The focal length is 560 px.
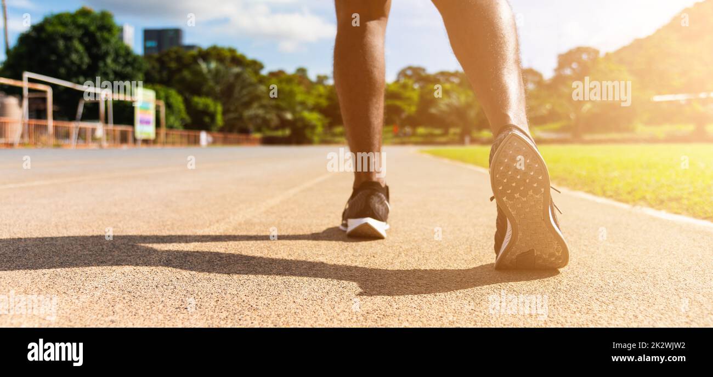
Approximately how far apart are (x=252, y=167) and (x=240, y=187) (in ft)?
14.4

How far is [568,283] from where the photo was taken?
1771 millimetres

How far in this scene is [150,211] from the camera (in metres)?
3.64

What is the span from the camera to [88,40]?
134ft

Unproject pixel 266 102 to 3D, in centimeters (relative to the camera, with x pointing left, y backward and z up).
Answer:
(1085, -6725, 1038)

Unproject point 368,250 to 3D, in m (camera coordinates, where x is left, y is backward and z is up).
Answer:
(-0.05, -2.35, -0.26)

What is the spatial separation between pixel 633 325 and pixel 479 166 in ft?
34.3

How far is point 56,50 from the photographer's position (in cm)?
3906

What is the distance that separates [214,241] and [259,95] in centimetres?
6414

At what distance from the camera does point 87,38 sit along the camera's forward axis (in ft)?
134

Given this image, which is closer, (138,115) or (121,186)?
(121,186)

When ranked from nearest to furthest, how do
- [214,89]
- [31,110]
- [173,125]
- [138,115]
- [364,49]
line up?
[364,49], [138,115], [31,110], [173,125], [214,89]

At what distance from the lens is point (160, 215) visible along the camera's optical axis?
3439 mm

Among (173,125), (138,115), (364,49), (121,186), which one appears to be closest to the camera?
(364,49)

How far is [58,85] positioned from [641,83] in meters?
48.3

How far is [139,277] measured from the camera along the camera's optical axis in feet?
5.94

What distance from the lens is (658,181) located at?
19.4 feet

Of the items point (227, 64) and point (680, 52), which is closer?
point (680, 52)

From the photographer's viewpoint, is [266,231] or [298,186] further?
[298,186]

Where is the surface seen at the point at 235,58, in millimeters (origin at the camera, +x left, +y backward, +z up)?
(16676, -76312, 17805)

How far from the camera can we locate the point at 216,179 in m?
6.89

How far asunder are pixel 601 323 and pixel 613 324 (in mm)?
27

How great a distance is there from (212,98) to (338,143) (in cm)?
1879
